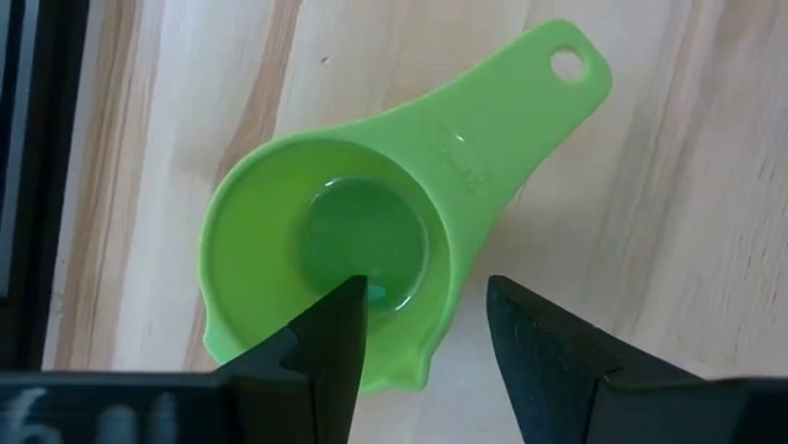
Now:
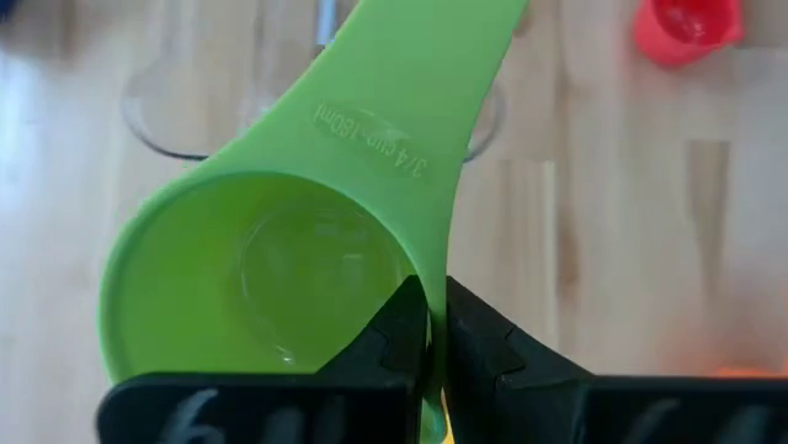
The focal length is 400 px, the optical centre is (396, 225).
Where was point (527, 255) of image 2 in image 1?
out of view
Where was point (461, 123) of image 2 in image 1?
moved
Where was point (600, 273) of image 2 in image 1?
out of view
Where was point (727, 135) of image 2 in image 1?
out of view
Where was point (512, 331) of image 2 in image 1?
on the gripper
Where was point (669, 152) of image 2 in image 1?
out of view
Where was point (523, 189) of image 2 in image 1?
out of view
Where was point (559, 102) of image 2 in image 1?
out of view
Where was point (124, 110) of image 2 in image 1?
out of view
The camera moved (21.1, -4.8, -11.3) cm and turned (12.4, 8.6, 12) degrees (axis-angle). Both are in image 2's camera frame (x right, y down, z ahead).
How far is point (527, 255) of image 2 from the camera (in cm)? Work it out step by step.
In image 1: out of view, so can't triangulate
Estimated depth: about 27.4 cm
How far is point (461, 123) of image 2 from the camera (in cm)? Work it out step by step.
In image 1: it moved, so can't triangulate
Estimated depth: about 9.3 cm
